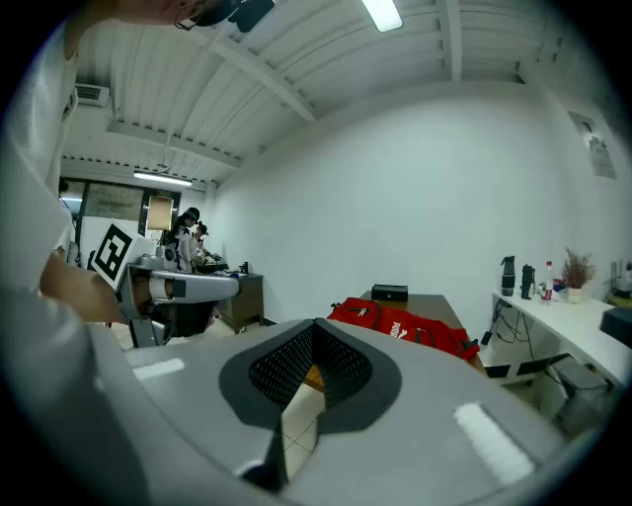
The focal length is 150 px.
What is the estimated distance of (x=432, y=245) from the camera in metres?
0.93

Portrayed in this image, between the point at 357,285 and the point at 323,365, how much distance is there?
1240mm

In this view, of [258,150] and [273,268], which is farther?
[258,150]

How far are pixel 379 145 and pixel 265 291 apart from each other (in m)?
2.19

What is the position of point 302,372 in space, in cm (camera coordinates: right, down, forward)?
(-1.0, 8.4, 8.5)

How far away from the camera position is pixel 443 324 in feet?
1.33

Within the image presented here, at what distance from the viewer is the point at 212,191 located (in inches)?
134.22

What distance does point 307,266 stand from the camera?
158.0 centimetres

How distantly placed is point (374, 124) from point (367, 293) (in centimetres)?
156.1

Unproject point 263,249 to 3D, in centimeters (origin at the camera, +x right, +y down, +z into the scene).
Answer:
(-76.2, 0.4, 203.5)

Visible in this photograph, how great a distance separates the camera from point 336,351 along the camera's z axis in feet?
0.26

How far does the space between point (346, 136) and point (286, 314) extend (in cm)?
213.7

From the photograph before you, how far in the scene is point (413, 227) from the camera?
1.01m

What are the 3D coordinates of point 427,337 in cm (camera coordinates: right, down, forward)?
(35.1, 28.2, 37.2)

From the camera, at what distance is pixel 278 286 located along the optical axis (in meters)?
1.84

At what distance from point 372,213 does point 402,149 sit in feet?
2.04

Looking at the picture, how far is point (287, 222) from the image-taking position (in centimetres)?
176.1

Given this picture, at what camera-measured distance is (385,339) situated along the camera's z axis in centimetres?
7.3

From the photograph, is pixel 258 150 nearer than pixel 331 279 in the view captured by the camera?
No

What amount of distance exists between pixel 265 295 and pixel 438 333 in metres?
2.04

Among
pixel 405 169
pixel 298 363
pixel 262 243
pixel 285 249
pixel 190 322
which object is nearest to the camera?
pixel 298 363

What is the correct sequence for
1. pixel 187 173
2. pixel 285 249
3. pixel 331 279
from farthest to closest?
pixel 187 173
pixel 285 249
pixel 331 279

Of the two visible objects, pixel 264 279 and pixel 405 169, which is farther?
pixel 264 279
